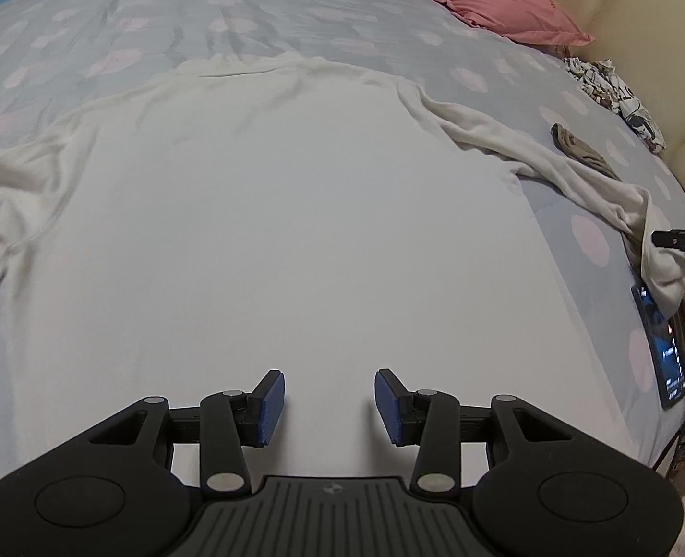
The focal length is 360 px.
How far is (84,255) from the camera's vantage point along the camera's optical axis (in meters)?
0.203

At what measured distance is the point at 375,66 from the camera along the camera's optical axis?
0.419 metres

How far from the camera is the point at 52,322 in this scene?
0.176 metres

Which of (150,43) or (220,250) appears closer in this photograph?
(220,250)

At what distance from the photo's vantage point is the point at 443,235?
0.288m

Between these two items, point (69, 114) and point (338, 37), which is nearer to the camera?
point (69, 114)

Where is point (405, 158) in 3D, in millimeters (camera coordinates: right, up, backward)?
(61, 115, -327)

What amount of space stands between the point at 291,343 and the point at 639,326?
39.5 cm

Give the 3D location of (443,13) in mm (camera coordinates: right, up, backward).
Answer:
(253, 658, -682)

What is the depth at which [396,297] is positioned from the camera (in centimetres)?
24.7

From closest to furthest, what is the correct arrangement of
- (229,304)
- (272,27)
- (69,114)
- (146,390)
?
1. (146,390)
2. (229,304)
3. (69,114)
4. (272,27)

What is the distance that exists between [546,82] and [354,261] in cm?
69.3

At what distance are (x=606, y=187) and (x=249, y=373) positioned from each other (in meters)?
0.489

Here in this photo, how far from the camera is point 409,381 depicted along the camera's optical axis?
220 mm

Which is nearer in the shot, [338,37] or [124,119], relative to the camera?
[124,119]

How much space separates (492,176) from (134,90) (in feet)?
1.301

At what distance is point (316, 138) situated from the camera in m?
0.311

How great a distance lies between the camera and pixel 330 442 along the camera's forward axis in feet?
0.623

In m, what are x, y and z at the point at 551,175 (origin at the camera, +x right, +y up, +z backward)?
(0.255, 0.128, -0.372)

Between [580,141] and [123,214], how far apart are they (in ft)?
2.033

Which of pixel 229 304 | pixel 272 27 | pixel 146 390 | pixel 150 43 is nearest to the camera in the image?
pixel 146 390

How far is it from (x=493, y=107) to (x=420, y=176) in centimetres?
24.9

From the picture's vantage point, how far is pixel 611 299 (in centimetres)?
31.5
